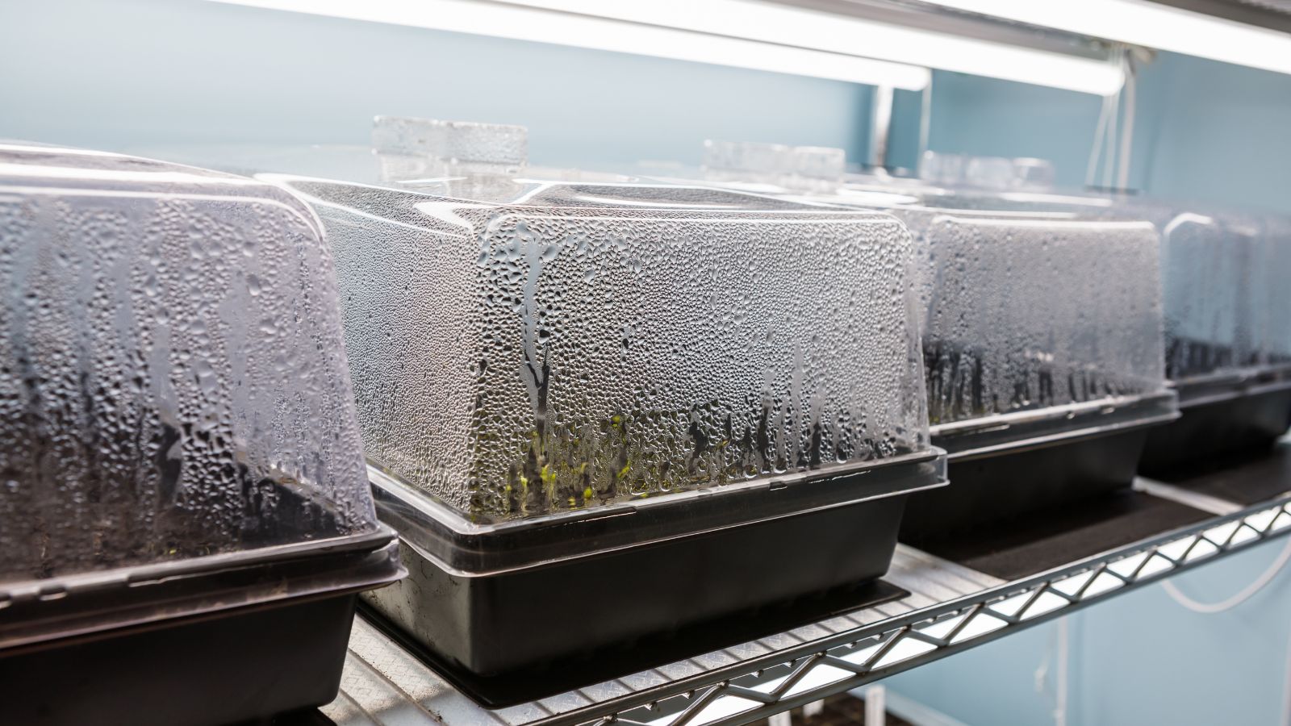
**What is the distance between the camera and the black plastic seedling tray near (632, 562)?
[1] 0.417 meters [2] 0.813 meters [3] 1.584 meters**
[2]

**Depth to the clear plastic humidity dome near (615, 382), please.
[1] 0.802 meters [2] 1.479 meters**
[1]

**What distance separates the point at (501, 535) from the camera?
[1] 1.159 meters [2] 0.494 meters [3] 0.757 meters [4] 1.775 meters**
[3]

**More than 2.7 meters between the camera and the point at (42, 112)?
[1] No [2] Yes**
[1]

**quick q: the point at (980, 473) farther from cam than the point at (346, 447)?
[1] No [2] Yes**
[2]

